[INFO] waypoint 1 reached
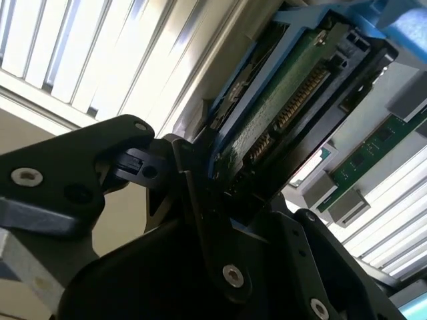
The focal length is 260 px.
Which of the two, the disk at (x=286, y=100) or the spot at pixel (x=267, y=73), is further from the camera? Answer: spot at pixel (x=267, y=73)
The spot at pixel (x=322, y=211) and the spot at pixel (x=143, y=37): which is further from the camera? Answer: spot at pixel (x=322, y=211)
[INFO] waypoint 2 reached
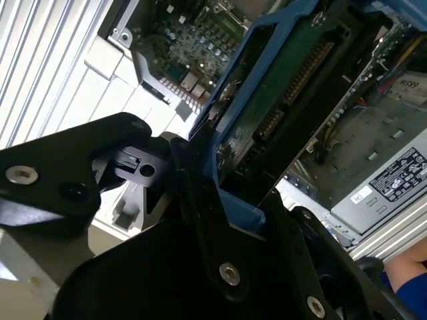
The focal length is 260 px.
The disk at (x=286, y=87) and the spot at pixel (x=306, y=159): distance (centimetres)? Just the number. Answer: 37.6
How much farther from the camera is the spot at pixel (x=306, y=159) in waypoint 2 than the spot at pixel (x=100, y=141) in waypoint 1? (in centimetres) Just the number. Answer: 36.9
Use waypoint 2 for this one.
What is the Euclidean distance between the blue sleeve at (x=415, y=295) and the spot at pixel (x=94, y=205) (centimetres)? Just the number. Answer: 90.8
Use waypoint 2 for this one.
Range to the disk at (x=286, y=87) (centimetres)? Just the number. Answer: 10.5
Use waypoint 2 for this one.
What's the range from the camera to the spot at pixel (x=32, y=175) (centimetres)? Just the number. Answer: 6.4
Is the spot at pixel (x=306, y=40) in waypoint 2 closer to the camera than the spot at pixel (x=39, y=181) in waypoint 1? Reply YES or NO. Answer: NO
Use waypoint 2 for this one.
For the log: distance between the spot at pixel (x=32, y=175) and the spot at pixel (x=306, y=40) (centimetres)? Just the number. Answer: 10.4
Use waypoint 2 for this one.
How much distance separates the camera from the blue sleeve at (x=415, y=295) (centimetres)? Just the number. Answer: 69.1
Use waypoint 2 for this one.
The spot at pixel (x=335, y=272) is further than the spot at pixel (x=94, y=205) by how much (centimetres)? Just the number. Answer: 3.0
